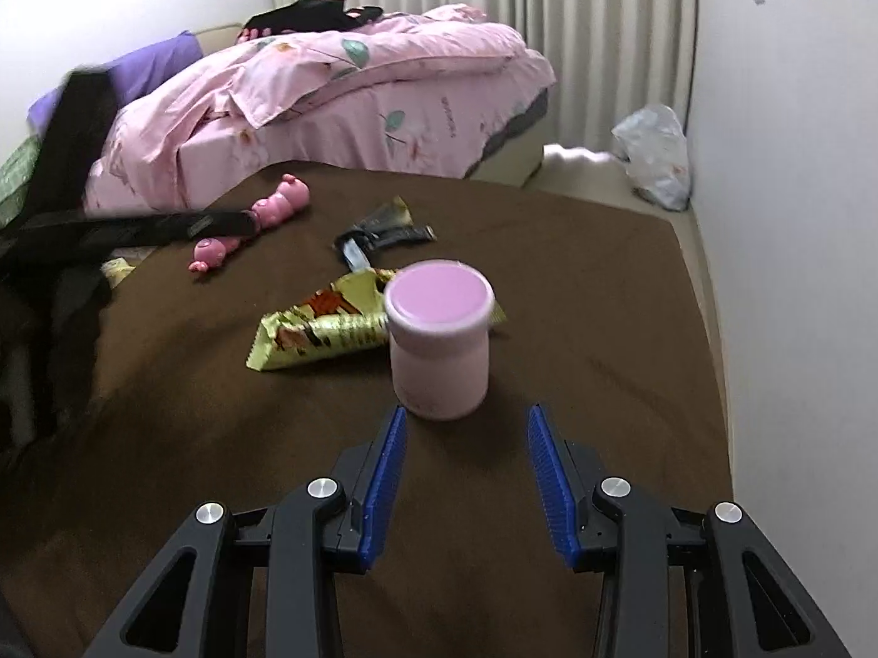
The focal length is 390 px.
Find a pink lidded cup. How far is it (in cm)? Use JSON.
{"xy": [439, 349], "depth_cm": 16.7}
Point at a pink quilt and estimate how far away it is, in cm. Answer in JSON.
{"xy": [354, 85], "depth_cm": 47.9}
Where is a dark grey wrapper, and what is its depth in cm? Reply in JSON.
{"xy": [381, 229], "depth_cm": 31.3}
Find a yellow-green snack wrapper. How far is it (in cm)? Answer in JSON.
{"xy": [316, 329], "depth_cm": 21.2}
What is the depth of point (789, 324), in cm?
50.4
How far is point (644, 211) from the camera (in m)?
1.44
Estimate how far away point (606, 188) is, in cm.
161.5
